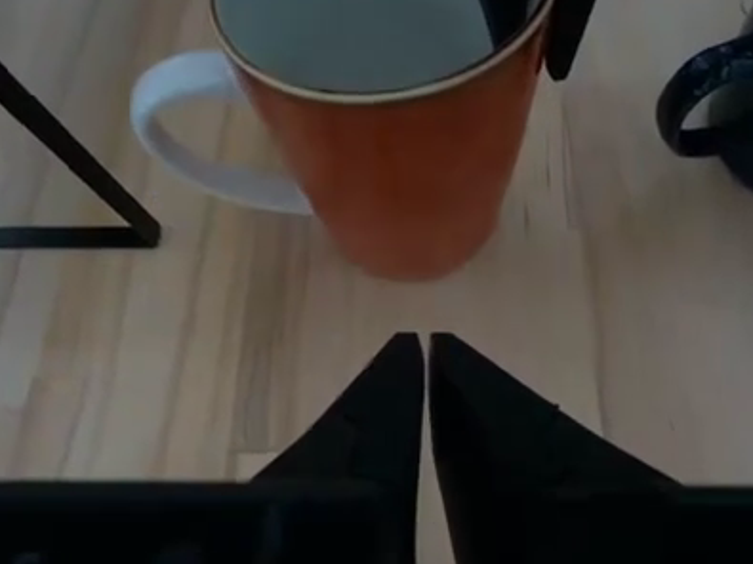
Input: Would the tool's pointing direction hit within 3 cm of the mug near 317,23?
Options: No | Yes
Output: No
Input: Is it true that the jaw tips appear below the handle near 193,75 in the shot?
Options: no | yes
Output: yes
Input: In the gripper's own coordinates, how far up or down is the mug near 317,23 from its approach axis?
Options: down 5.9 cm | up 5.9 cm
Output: up 5.9 cm
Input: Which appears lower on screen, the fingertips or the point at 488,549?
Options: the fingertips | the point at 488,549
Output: the point at 488,549
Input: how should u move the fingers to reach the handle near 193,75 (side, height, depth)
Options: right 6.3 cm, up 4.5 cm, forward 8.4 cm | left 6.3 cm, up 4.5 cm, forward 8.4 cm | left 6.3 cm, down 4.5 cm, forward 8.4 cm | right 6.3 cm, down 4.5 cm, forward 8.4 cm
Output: left 6.3 cm, up 4.5 cm, forward 8.4 cm
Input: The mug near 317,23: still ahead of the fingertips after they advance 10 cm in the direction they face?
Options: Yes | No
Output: No
